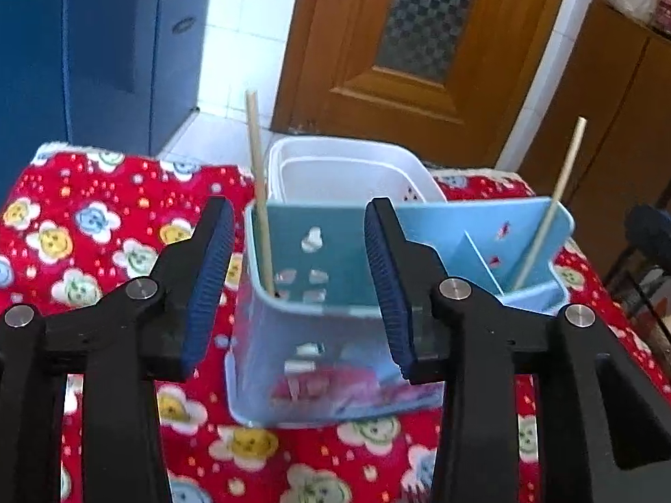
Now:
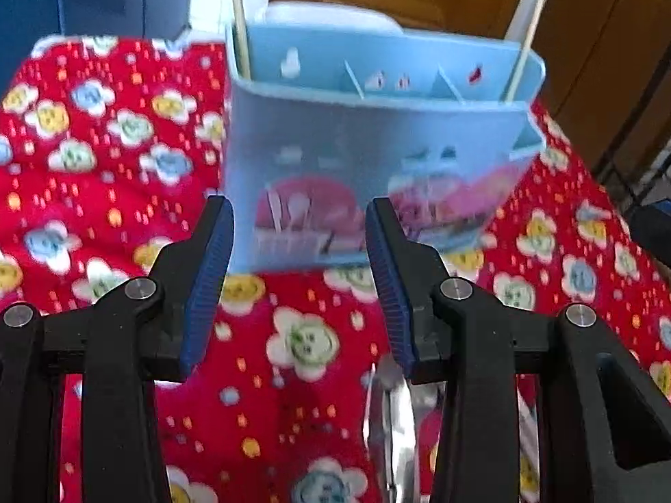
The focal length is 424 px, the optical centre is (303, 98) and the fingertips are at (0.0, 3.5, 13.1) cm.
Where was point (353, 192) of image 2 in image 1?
[373, 369]
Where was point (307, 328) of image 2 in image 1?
[319, 483]
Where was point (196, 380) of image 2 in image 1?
out of view
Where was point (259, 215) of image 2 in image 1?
[276, 390]
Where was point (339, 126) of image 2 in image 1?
[364, 330]
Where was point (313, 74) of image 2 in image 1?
[334, 249]
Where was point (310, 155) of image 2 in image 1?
[332, 350]
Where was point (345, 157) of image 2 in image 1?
[367, 347]
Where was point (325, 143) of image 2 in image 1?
[348, 340]
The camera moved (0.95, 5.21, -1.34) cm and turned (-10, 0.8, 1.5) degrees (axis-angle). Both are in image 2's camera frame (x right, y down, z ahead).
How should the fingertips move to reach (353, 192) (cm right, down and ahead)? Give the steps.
Match in image 1: (373, 369)
Lens distortion: too large to triangulate
Depth by eye ≈ 20.0 cm
Right of the camera = (x - centre x) * depth / focal length = (353 - 303) * 20.0 / 424 = 2.4 cm
Down from the camera = (y - centre y) * depth / focal length = (192 - 98) * 20.0 / 424 = 4.4 cm
Offset = (right, down, depth) - fingertips = (2.4, 4.4, 20.0) - (0.0, 3.5, 13.1) = (2.4, 0.9, 6.9) cm
Between the fingers? no
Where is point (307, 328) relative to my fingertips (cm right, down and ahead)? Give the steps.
Match in image 1: (319, 483)
Lens distortion: too large to triangulate
Depth by eye ≈ 20.3 cm
Right of the camera ≈ 0.2 cm
Down from the camera ≈ 12.3 cm
Offset = (right, down, depth) - fingertips = (0.2, 12.3, 20.3) - (0.0, 3.5, 13.1) = (0.2, 8.8, 7.2) cm
Between the fingers? no
